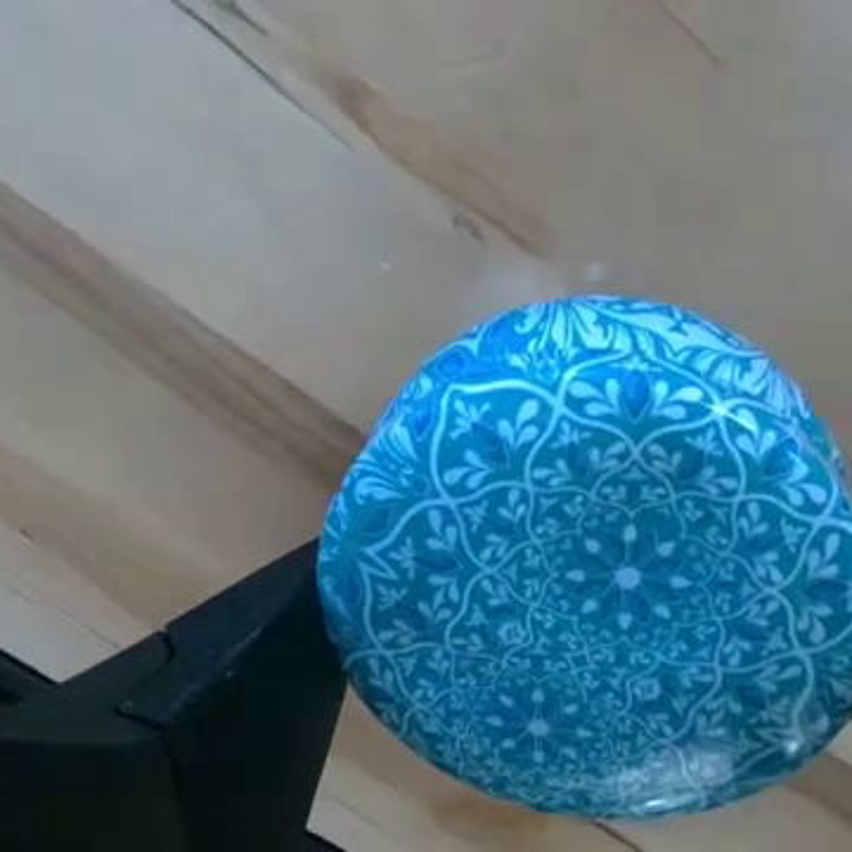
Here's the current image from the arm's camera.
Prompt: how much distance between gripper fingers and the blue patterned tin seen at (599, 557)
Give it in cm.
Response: My estimate: 3.3 cm.

